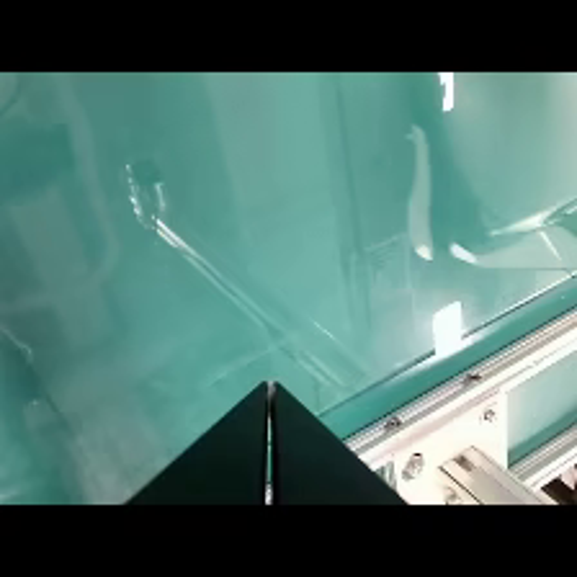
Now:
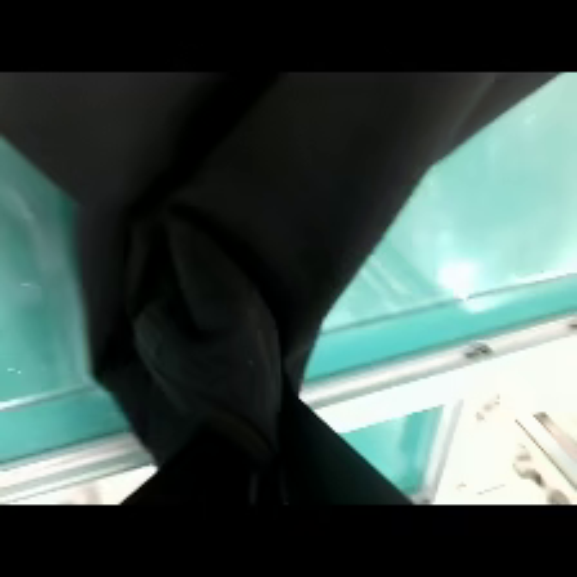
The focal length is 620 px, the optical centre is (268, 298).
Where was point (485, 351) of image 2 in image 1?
[398, 424]
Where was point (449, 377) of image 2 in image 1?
[378, 452]
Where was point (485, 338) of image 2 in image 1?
[399, 414]
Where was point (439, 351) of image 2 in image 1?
[365, 434]
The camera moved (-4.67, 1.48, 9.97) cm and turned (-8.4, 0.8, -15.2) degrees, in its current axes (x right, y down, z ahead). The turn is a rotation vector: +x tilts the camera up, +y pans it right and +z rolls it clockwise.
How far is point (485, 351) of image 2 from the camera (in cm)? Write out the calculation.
In image 1: (398, 424)
Lens distortion: small
Without the rotation = (398, 424) rotated by (8.4, -0.8, 15.2) degrees = (361, 360)
Shift in x = 361 - 485 = -124 px
Pixels from centre = 361 - 268 = 93 px
Depth = (focal length * move right - pixels from centre * move ahead) / shift = (620 * (-4.67) - 93 * 9.97) / (-124) = (-2895.4 - 927.21) / (-124) = -3822.61 / (-124) = 30.8 cm
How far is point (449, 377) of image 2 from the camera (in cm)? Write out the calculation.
In image 1: (378, 452)
Lens distortion: small
Without the rotation = (378, 452) rotated by (8.4, -0.8, 15.2) degrees = (335, 380)
Shift in x = 335 - 449 = -114 px
Pixels from centre = 335 - 268 = 67 px
Depth = (focal length * move right - pixels from centre * move ahead) / shift = (620 * (-4.67) - 67 * 9.97) / (-114) = (-2895.4 - 667.99) / (-114) = -3563.39 / (-114) = 31.3 cm
